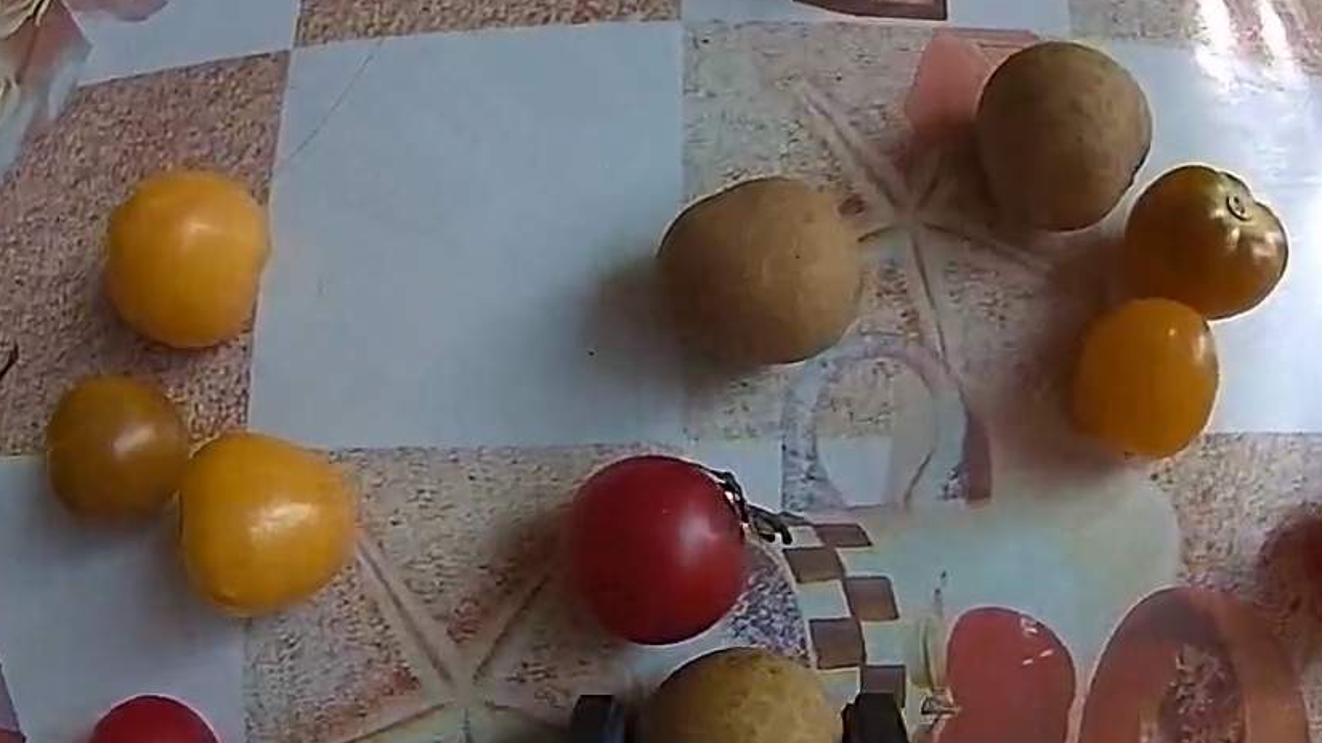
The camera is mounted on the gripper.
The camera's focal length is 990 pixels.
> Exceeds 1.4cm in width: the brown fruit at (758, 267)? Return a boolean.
true
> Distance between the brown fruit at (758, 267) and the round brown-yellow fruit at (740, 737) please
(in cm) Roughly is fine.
approximately 5cm
